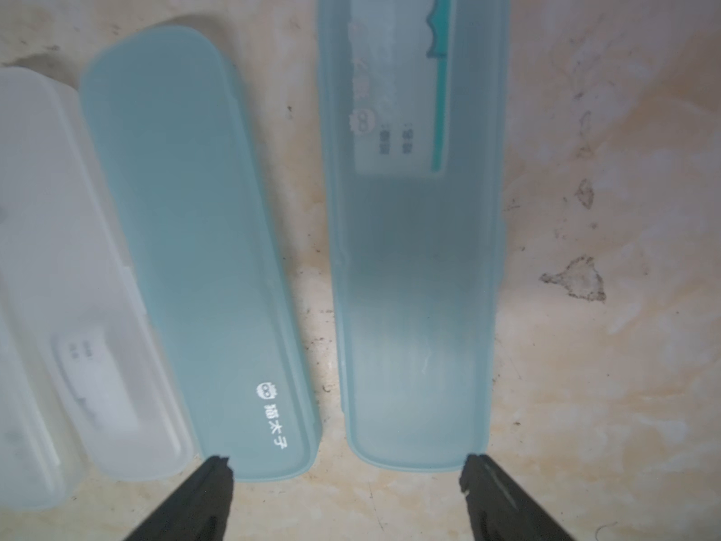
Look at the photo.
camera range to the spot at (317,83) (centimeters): 14.3
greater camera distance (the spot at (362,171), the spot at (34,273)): spot at (34,273)
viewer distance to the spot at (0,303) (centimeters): 18.0
